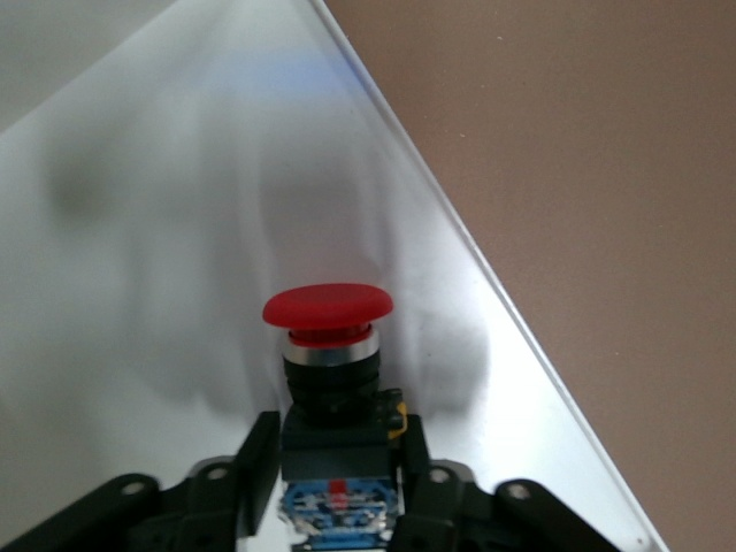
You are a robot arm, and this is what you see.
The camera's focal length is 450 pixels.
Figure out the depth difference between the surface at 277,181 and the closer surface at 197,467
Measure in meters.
0.02
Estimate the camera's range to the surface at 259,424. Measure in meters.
0.15
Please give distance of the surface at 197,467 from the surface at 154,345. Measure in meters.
0.05
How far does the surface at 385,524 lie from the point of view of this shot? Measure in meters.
0.14
